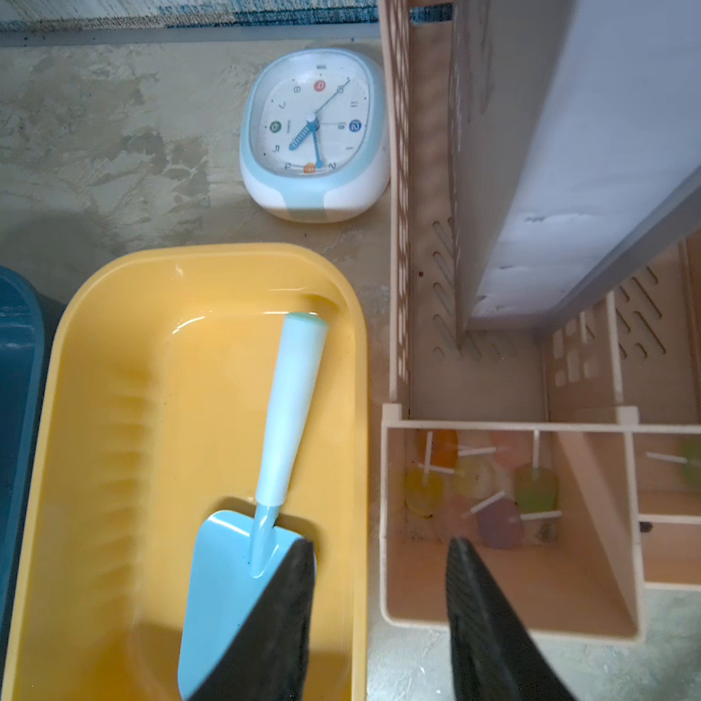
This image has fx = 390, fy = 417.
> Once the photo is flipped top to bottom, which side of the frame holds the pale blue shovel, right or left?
left
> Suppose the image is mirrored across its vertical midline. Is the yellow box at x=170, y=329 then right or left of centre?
right
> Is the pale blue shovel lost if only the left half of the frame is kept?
no
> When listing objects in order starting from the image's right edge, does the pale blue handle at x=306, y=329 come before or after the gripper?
after
